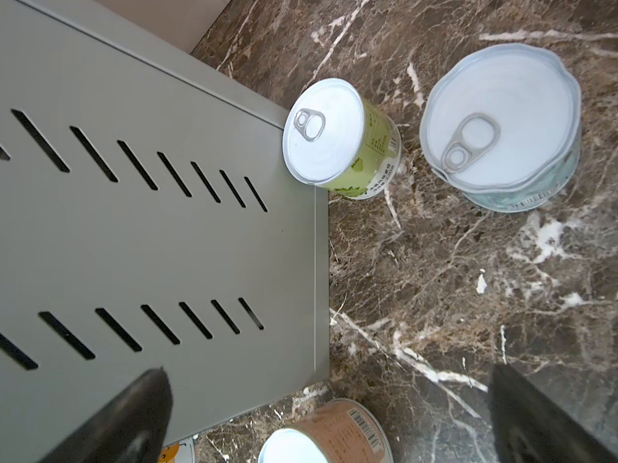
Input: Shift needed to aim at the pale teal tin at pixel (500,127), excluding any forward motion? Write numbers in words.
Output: nine centimetres to the right, four centimetres up
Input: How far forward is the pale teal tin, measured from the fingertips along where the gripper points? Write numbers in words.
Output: ten centimetres
